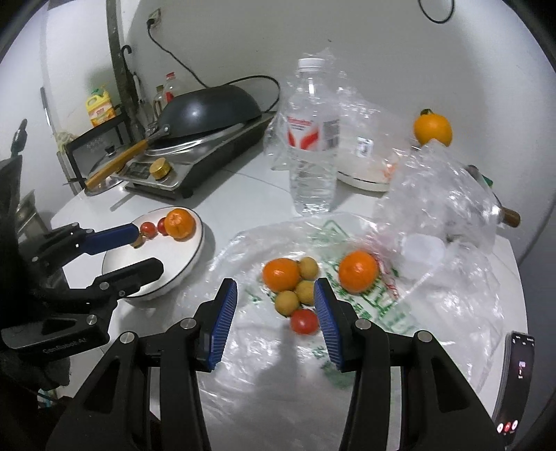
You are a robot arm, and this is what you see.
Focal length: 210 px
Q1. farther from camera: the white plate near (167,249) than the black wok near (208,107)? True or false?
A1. false

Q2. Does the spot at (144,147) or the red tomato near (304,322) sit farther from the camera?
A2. Looks like the spot at (144,147).

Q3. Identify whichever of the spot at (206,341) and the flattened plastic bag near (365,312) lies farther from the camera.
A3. The flattened plastic bag near (365,312) sits farther back.

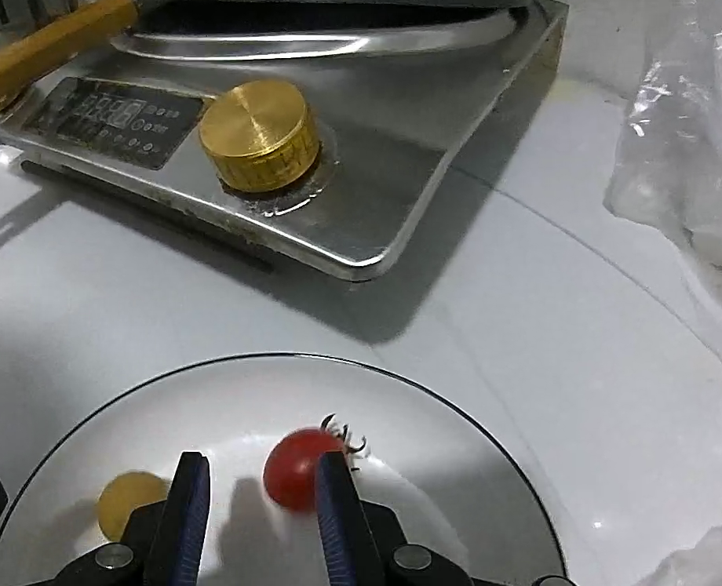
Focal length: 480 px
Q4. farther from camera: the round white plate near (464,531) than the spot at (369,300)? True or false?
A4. false

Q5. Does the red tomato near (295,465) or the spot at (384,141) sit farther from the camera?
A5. Looks like the spot at (384,141).

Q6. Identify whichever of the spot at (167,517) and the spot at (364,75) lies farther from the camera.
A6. The spot at (364,75) sits farther back.

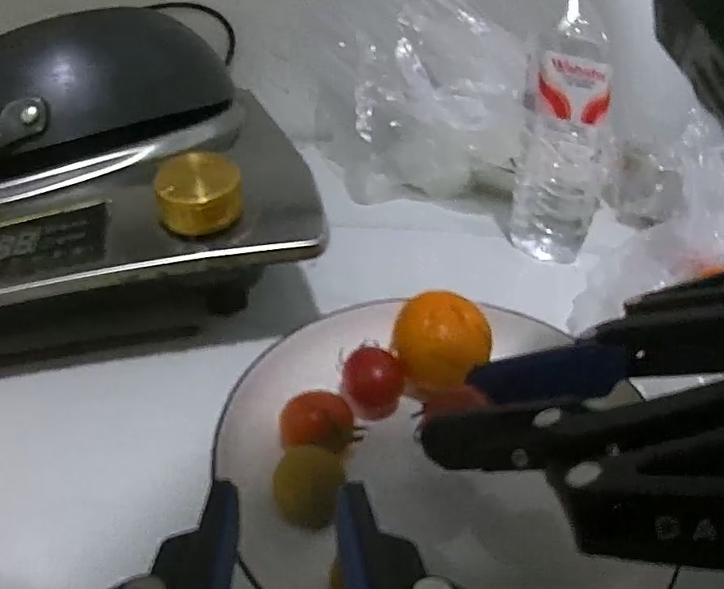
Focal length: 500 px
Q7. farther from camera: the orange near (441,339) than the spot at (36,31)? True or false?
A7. false

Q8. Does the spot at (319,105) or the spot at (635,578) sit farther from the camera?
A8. Looks like the spot at (319,105).

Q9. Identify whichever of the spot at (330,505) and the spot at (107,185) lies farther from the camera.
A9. The spot at (107,185) sits farther back.

